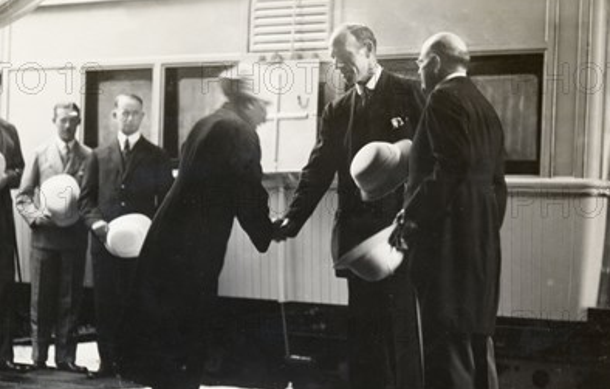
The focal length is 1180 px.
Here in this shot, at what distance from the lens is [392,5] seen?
4784 millimetres

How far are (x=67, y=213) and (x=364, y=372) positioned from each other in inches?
66.8

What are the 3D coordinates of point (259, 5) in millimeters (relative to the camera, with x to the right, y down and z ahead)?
(-198, -823, 5188)

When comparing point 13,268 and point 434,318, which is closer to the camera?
point 434,318

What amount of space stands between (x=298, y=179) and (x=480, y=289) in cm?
95

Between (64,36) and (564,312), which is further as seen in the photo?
(64,36)

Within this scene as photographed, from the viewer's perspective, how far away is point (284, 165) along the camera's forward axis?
498 centimetres

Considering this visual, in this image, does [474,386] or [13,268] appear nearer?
[474,386]

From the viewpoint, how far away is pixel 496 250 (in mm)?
4466

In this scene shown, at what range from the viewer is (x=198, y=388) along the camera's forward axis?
4887mm

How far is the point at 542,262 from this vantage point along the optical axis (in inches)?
181

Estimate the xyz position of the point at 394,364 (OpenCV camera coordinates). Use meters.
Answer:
(0.35, 0.68, 4.68)

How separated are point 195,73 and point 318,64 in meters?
0.59

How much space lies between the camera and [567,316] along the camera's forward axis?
4644mm

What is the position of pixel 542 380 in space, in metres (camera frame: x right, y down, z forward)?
(0.97, 0.76, 4.78)

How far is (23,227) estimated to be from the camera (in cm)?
571

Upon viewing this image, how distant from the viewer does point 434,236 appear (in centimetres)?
443

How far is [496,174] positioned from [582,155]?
1.36 ft

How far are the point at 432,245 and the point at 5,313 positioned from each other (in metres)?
2.41

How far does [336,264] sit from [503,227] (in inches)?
28.0

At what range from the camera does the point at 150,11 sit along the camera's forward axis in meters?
5.40
